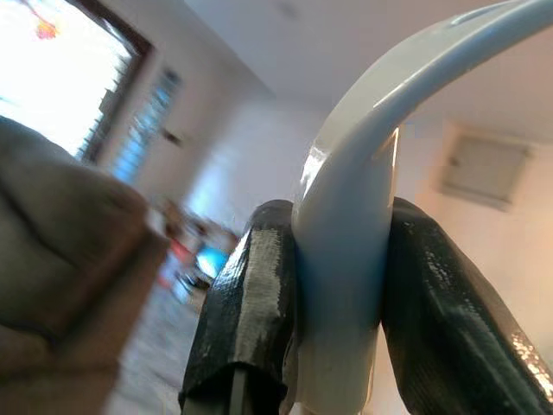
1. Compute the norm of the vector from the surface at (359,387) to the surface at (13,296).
92.2 centimeters.
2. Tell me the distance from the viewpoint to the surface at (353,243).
6.8 centimeters.
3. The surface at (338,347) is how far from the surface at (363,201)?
3.9 centimeters.
